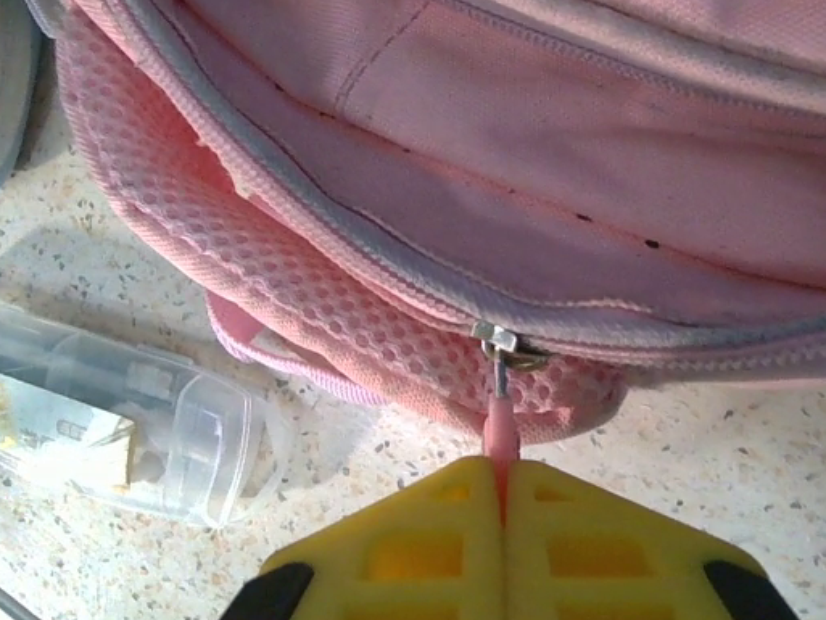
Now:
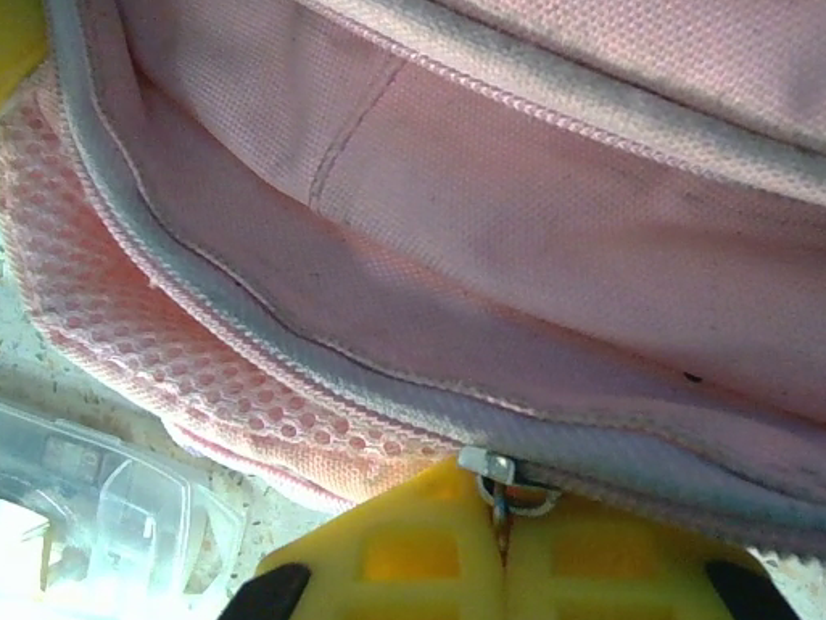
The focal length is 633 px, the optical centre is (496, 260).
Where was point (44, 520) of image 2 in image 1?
[130, 423]
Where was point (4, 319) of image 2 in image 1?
[91, 265]
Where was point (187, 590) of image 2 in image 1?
[243, 494]
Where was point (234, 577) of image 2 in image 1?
[284, 481]
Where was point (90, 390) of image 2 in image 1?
[164, 324]
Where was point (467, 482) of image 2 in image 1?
moved
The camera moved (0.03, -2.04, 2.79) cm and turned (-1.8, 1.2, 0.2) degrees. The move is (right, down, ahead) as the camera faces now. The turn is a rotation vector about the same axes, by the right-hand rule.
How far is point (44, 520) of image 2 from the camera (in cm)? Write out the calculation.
In image 1: (130, 423)
Lens distortion: small
With the camera's turn undone = (130, 423) rotated by (1.8, -1.2, -0.2) degrees = (116, 405)
Disparity in y = 405 − 520 = -115 px
Pixels from centre = 405 − 260 = 145 px
Depth = (focal length × move down − pixels from centre × move ahead) ÷ disparity = (633 × (-2.04) − 145 × 2.79) ÷ (-115) = (-1291.32 − 404.55) ÷ (-115) = -1695.87 ÷ (-115) = 14.7 cm
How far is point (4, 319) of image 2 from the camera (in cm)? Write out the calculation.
In image 1: (91, 265)
Lens distortion: small
With the camera's turn undone = (91, 265) rotated by (1.8, -1.2, -0.2) degrees = (72, 246)
Disparity in y = 246 − 319 = -73 px
Pixels from centre = 246 − 260 = -14 px
Depth = (focal length × move down − pixels from centre × move ahead) ÷ disparity = (633 × (-2.04) − (-14) × 2.79) ÷ (-73) = (-1291.32 − (-39.06)) ÷ (-73) = -1252.26 ÷ (-73) = 17.2 cm
